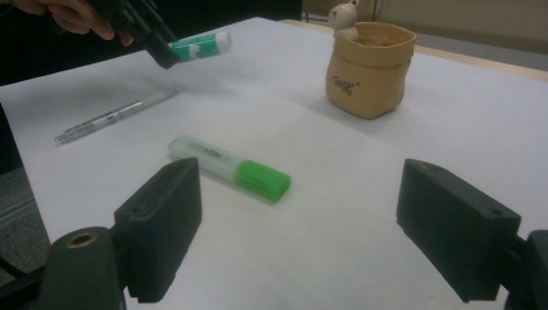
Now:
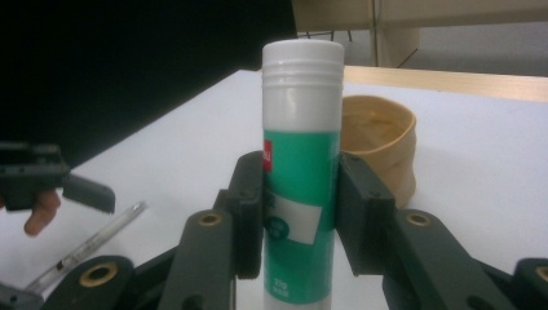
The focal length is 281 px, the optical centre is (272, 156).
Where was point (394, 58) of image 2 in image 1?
hidden
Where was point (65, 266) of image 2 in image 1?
[113, 118]
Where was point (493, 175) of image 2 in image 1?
[454, 102]
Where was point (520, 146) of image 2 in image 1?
[475, 90]
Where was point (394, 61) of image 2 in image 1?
hidden
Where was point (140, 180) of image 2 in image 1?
[170, 75]
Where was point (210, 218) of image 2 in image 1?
on the gripper
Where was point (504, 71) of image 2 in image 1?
hidden
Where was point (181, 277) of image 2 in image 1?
on the gripper
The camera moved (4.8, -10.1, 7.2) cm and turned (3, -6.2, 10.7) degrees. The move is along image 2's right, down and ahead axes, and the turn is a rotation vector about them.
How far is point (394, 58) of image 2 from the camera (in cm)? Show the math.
Same point in image 1: hidden, so can't triangulate
Depth: about 172.2 cm
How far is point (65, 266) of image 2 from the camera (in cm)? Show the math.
Same point in image 1: (113, 118)
Lens distortion: small
Corrected for the turn = (113, 118) rotated by (-3, 6.2, -10.7) degrees = (149, 160)
Shift in y = 160 - 266 = -106 px
Pixels from centre = 160 - 156 = 4 px
Depth = (focal length * move down - pixels from centre * move ahead) / shift = (281 * (-10.1) - 4 * 7.2) / (-106) = (-2838.1 - 28.8) / (-106) = -2866.9 / (-106) = 27.0 cm
